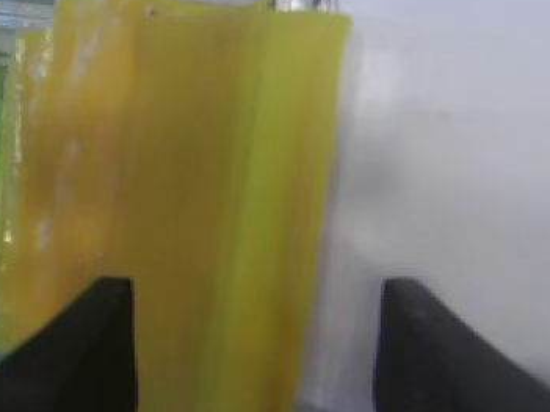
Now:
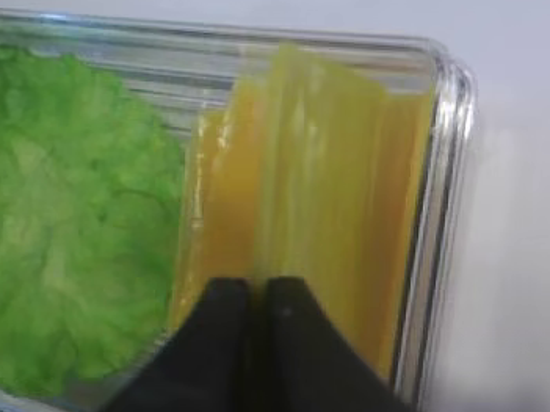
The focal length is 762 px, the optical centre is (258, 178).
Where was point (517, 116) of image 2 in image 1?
[400, 32]
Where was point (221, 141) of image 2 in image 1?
[42, 69]
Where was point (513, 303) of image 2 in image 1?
[395, 254]
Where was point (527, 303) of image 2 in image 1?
[411, 253]
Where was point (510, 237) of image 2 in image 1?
[391, 177]
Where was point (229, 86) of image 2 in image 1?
[52, 1]
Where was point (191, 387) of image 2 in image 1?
on the gripper
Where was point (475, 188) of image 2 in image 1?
[352, 120]
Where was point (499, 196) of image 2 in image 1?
[379, 129]
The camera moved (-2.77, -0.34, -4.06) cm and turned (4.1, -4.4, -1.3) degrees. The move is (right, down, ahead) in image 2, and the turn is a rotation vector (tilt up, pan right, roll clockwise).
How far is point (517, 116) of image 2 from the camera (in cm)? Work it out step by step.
Match in image 1: (400, 32)
Lens distortion: small
With the camera's turn undone = (400, 32) rotated by (-4.1, 4.4, 1.3) degrees = (462, 90)
Disparity in x = 462 - 517 = -55 px
Pixels from centre = 462 - 258 = 204 px
Depth = (focal length * move right - pixels from centre * move ahead) / disparity = (762 * (-2.77) - 204 * (-4.06)) / (-55) = (-2110.74 - (-828.24)) / (-55) = -1282.5 / (-55) = 23.3 cm
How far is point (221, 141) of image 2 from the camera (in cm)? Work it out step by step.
Match in image 1: (42, 69)
Lens distortion: small
With the camera's turn undone = (42, 69) rotated by (-4.1, 4.4, 1.3) degrees = (107, 122)
Disparity in x = 107 - 221 = -114 px
Pixels from centre = 107 - 258 = -151 px
Depth = (focal length * move right - pixels from centre * move ahead) / disparity = (762 * (-2.77) - (-151) * (-4.06)) / (-114) = (-2110.74 - 613.06) / (-114) = -2723.8 / (-114) = 23.9 cm
